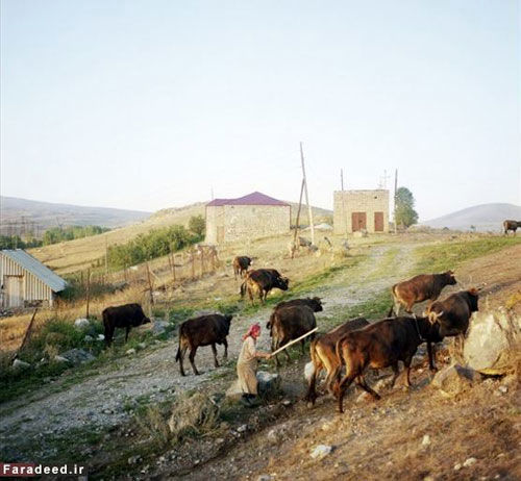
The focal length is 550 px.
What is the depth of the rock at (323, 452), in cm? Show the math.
Edge pixels: (310, 456), (332, 446)
True size ~ 30.7 cm
Size in pixels = sqrt((332 - 310)**2 + (456 - 446)**2) = 24 px
Depth = focal length * true size / size in pixels = 550 * 30.7 / 24 = 703.5 cm
